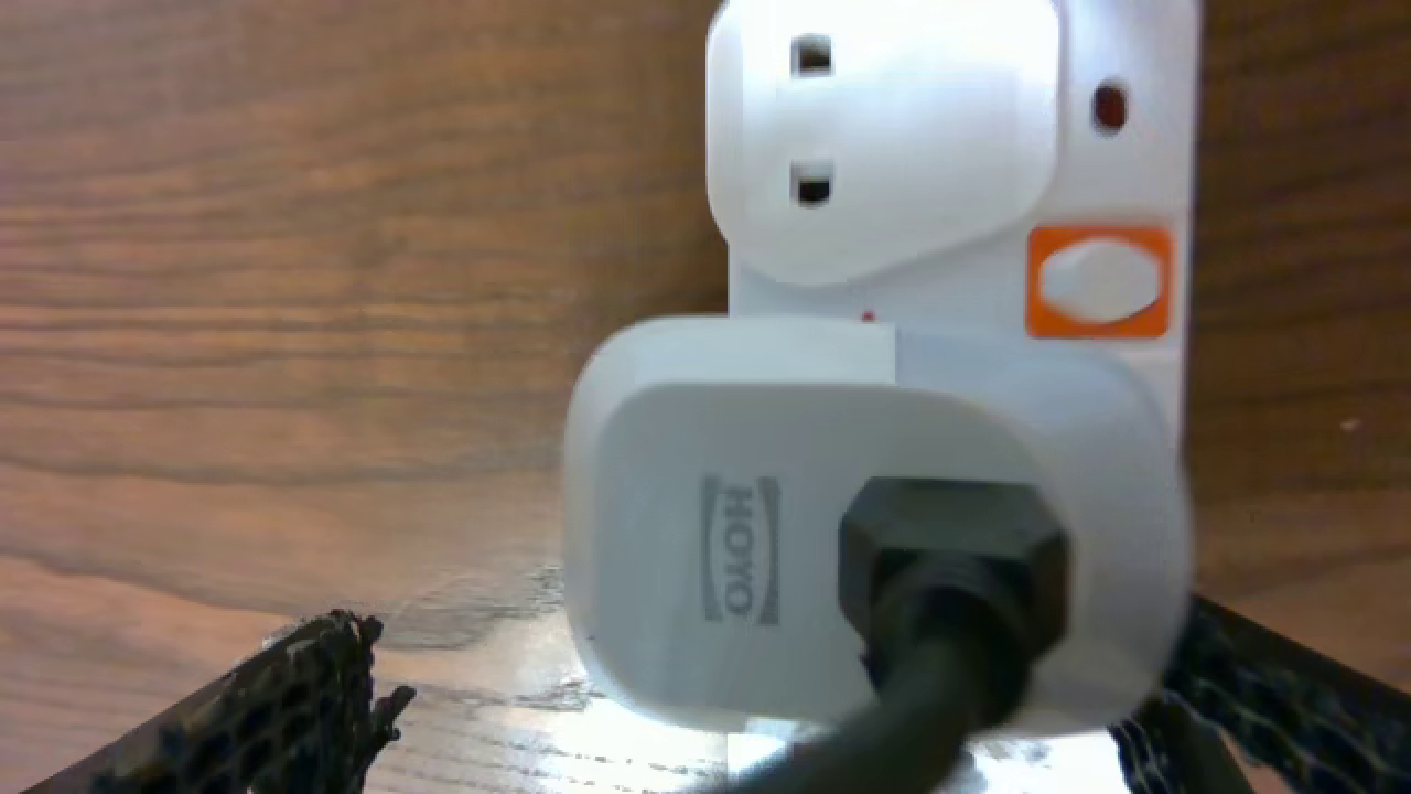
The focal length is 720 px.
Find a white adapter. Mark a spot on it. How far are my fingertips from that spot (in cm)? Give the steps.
Where the fingertips would meet: at (697, 656), depth: about 9.5 cm
White adapter: at (953, 135), depth: about 9.8 cm
Ahead = object depth - fingertip depth = 9.8 - 9.5 = 0.3 cm
Right of the fingertips: about 3.5 cm
Down from the fingertips: about -7.0 cm
Total distance = sqrt(ahead^2 + right^2 + down^2) = sqrt(0.3^2 + 3.5^2 + (-7.0)^2) = 7.8 cm
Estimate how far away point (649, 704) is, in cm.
8.4
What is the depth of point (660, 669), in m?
0.083
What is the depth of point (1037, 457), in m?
0.069
